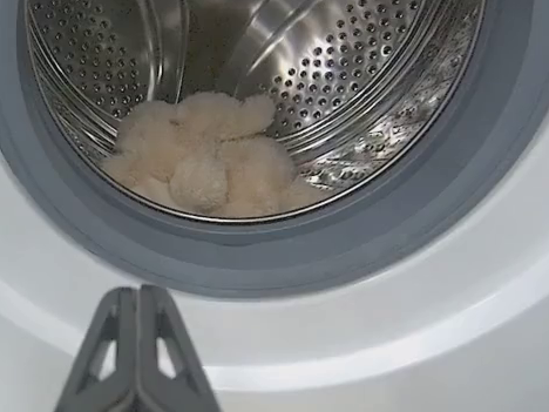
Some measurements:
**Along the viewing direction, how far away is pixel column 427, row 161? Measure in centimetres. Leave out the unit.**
43.4

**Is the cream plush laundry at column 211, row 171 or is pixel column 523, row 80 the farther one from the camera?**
cream plush laundry at column 211, row 171

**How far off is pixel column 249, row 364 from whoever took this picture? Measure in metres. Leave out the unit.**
0.460

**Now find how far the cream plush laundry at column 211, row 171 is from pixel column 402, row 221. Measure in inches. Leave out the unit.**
8.1

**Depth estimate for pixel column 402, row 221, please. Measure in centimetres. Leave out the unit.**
41.5

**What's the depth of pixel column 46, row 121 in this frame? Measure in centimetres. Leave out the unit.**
37.3

